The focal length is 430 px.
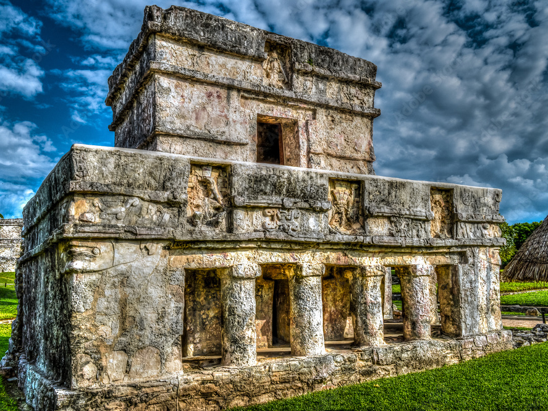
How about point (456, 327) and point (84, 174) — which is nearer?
point (84, 174)

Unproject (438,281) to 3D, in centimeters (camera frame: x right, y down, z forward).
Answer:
(265, 122, 697)

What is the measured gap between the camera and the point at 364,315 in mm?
5840

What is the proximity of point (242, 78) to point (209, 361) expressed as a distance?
4.80m

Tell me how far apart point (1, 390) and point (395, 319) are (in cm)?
807

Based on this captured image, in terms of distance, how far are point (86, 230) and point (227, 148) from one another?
3530 millimetres

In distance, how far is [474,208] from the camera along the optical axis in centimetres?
710

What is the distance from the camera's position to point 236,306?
4844 mm

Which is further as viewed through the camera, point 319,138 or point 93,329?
point 319,138

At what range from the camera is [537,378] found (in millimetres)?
5614

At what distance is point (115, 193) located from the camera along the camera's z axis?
14.1 ft

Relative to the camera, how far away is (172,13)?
6.92m

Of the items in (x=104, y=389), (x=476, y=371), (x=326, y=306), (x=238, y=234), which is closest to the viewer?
(x=104, y=389)

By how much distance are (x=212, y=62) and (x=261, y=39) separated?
108cm

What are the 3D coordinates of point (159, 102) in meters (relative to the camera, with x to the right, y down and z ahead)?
(-1.83, -1.64, 6.76)

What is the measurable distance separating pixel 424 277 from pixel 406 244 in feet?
2.01

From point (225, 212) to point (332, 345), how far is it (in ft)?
8.74

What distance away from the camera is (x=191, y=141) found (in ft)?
22.8

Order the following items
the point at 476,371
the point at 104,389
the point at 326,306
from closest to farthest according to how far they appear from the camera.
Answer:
the point at 104,389
the point at 476,371
the point at 326,306

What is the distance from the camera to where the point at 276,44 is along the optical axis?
8.05 m

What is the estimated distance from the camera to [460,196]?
6.95 m

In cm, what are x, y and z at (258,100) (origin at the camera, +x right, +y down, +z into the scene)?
(-28, -190, 772)

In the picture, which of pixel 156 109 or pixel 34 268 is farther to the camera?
pixel 156 109
